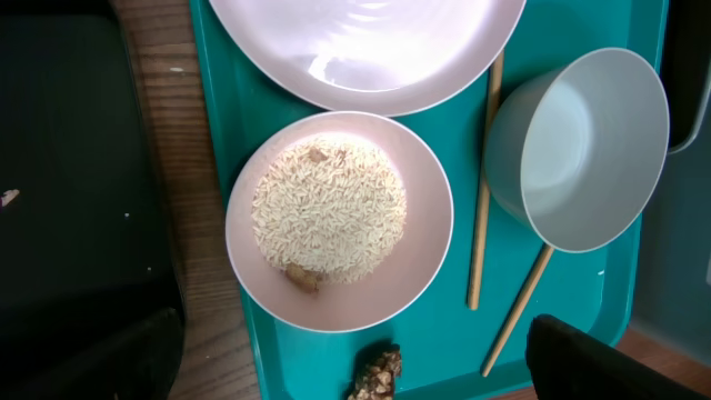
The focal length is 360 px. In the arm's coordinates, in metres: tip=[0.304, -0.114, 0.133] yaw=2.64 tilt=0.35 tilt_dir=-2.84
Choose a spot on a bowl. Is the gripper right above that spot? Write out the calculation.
Bowl: at (353, 306)
Where the gripper would land: (304, 217)
Error right in the picture ~ 0.026 m
Error up in the picture ~ -0.052 m
Picture right, in the arm's axes = (cos(yaw), sin(yaw)) = (cos(2.64), sin(2.64)) = (-0.877, 0.481)
Picture up, in the arm's axes = (-sin(yaw), cos(yaw)) = (-0.481, -0.877)
Move = error right * picture right + error up * picture up = 0.026 * (-0.877, 0.481) + (-0.052) * (-0.481, -0.877) = (0.002, 0.058) m
Target = tip + move = (0.304, -0.114) + (0.002, 0.058) = (0.306, -0.056) m
Distance to move = sqrt(0.002**2 + 0.058**2) = 0.058 m
Lined up (within 0.02 m)? 0.058 >= 0.02, so no
